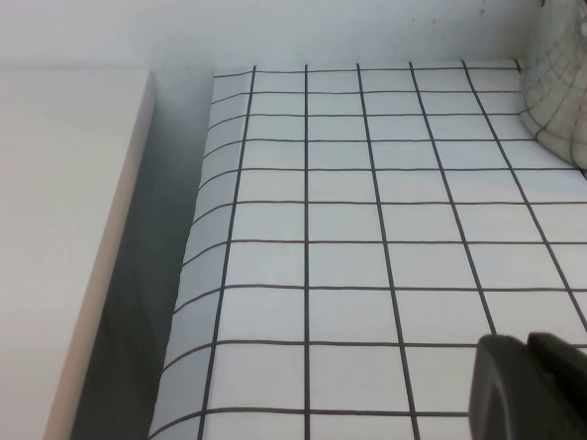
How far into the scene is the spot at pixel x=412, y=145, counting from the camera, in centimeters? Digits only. 47
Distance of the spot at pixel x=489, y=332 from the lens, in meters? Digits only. 0.32
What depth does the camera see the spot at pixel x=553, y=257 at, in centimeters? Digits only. 36
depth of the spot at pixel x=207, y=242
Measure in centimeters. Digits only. 39
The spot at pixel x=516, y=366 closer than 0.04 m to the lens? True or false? False
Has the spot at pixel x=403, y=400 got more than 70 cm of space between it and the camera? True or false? False
